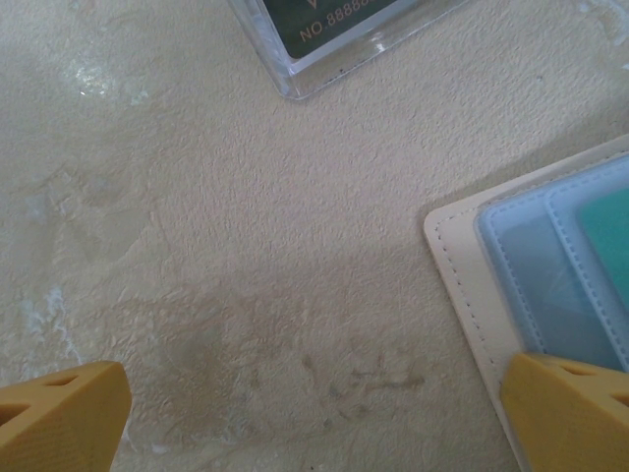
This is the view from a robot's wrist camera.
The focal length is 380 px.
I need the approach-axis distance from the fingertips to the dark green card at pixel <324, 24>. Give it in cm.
3.4 cm
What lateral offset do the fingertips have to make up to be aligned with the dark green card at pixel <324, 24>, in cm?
right: 0.2 cm
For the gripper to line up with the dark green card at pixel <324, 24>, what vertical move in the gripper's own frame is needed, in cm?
up: 7.7 cm
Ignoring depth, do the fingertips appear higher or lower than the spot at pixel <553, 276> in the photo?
lower
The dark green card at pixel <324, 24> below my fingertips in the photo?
no
